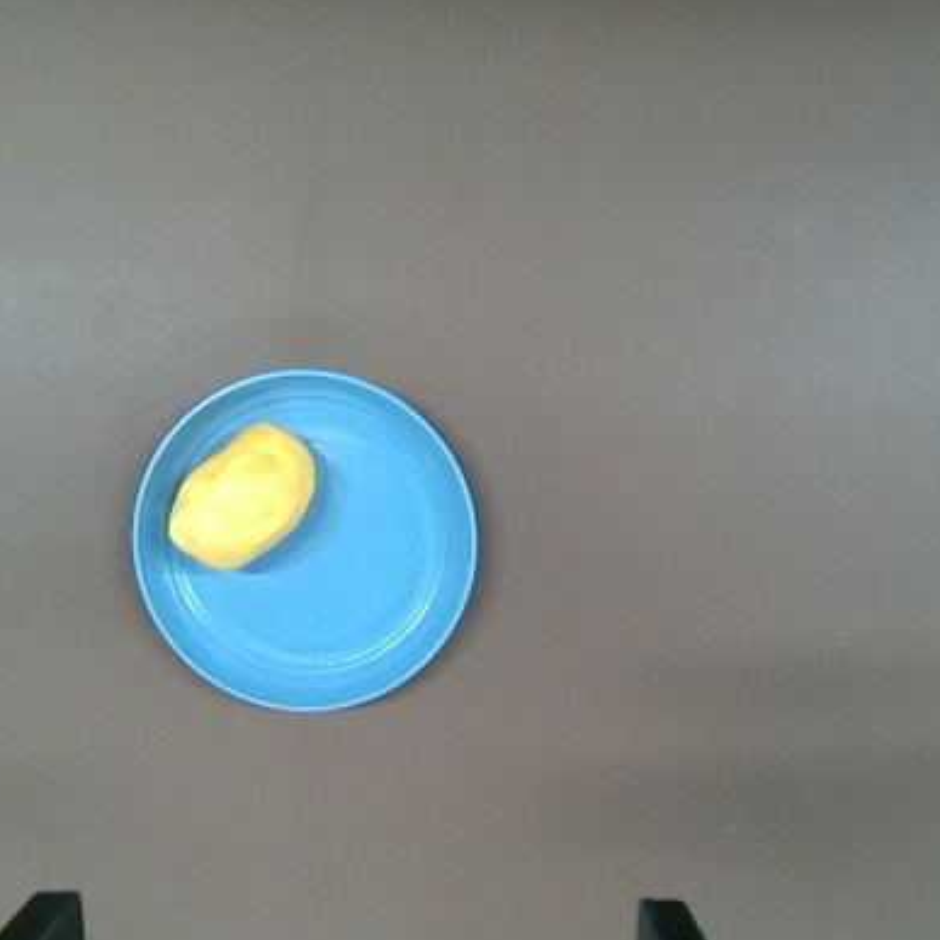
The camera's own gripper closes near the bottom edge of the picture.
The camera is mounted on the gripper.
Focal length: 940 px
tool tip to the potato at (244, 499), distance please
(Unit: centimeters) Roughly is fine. around 37 centimeters
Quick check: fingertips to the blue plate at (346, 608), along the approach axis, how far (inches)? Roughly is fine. around 16 inches
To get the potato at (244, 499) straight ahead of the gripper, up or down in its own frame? up
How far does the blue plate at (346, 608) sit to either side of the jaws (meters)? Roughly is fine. left: 0.04 meters
